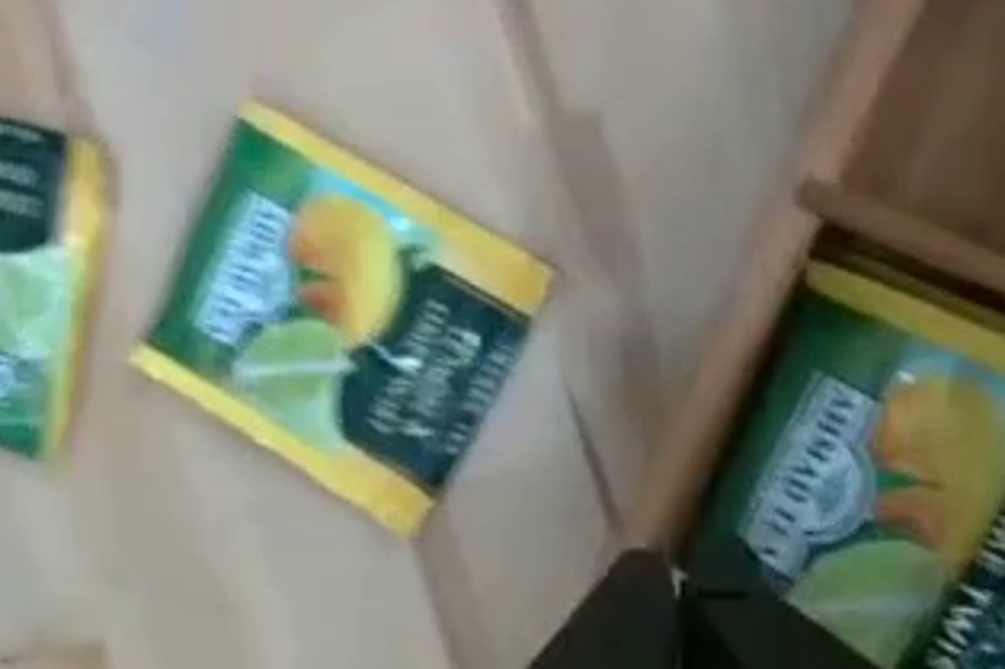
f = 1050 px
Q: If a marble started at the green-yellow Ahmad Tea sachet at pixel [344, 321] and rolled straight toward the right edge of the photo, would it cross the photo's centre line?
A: yes
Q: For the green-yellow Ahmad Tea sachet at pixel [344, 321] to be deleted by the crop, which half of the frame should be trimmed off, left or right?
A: left
